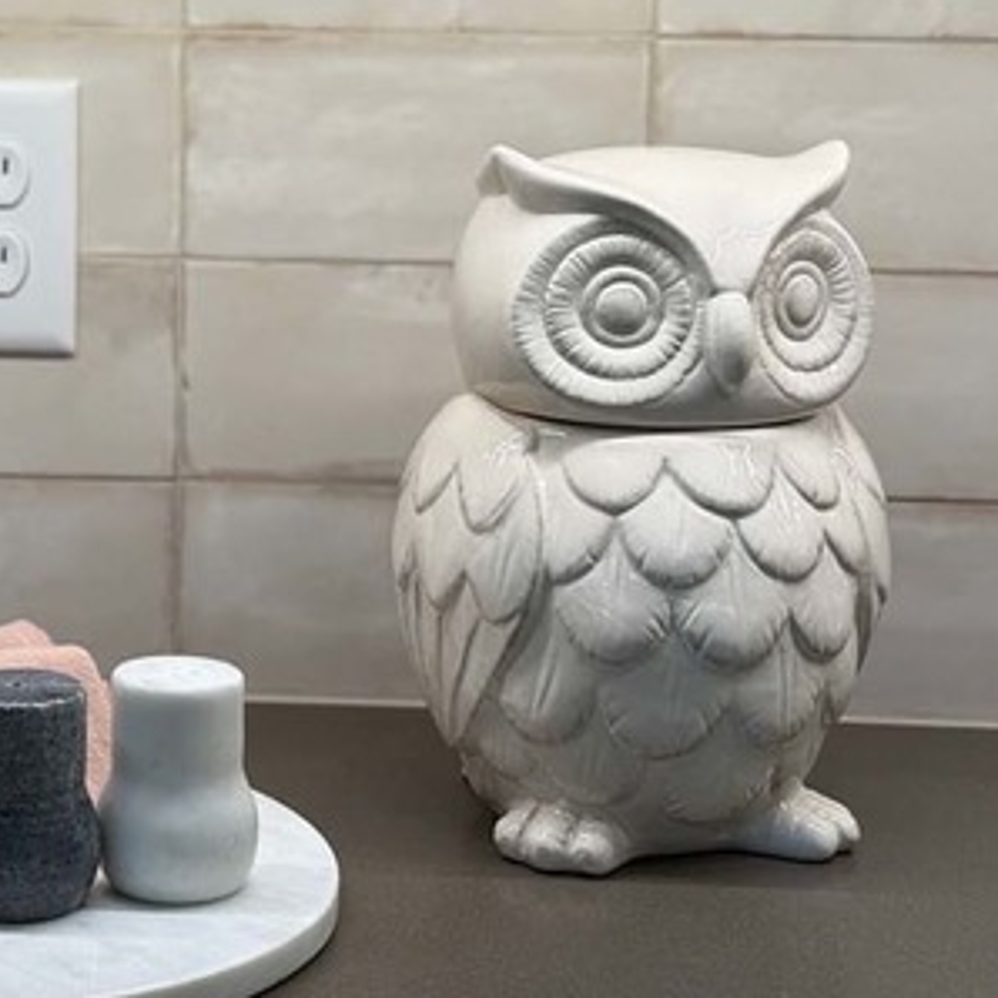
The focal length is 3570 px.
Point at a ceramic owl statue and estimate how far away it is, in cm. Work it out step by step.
Pixel: (648, 504)
Endpoints: (627, 859), (668, 149)
Span in the image = sqrt((668 - 627)^2 + (859 - 149)^2) = 711 px
Physical span ≈ 25.6 cm
Depth = focal length * physical span / span in the image = 3570 * 25.6 / 711 = 128.5 cm
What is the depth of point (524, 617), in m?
1.29
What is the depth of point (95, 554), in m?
1.53
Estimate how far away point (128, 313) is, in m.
1.51
